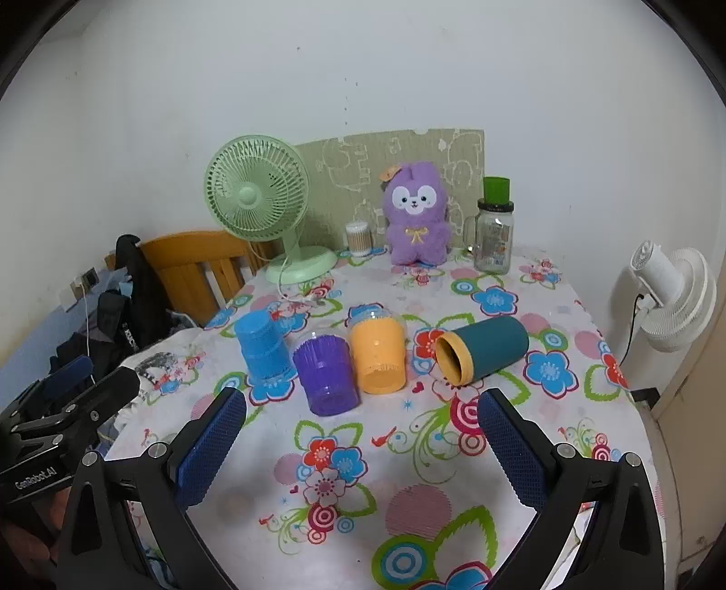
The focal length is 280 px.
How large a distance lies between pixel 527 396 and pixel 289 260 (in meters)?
0.553

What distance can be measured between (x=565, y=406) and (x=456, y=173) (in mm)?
519

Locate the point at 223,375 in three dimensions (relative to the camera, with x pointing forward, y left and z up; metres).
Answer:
(0.383, 0.209, -0.099)

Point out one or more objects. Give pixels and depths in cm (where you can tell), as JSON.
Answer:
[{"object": "orange cup", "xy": [379, 354], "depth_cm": 30.1}, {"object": "flowered tablecloth", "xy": [408, 454], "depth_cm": 25.1}, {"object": "blue cup", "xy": [264, 350], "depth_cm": 34.3}, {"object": "white fan", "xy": [671, 304]}, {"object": "purple cup", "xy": [327, 375], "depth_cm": 28.9}]

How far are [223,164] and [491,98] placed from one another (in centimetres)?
57.2

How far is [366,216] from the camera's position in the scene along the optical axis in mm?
659

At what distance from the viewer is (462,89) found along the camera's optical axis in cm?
43.1

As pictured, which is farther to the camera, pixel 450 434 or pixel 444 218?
pixel 444 218

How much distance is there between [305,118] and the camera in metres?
0.538

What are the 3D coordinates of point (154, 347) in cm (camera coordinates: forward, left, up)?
(64.9, 60.0, -10.8)

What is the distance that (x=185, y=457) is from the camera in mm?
63

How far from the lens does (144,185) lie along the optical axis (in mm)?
706

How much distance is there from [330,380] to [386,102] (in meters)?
0.574

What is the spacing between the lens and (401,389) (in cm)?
32.3

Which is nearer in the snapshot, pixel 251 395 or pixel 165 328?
pixel 251 395

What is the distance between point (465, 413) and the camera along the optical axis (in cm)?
27.7

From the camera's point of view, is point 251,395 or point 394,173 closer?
point 251,395

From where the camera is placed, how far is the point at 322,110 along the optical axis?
52.0 centimetres
